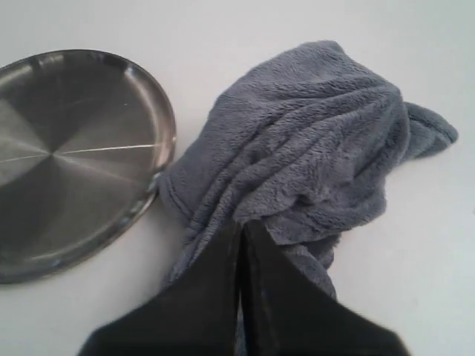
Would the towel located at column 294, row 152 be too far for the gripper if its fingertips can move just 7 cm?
yes

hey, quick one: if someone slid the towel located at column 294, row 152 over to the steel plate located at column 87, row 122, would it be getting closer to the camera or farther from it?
farther

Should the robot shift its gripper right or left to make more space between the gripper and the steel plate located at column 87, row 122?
right

